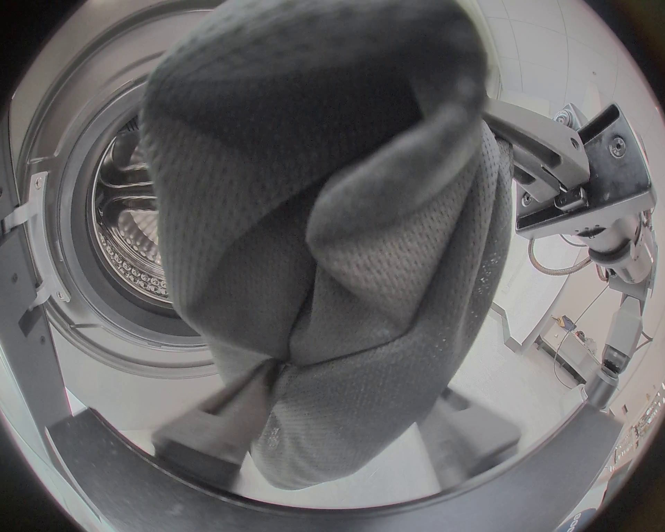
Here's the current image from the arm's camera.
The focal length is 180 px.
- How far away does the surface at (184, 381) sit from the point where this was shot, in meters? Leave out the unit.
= 0.209
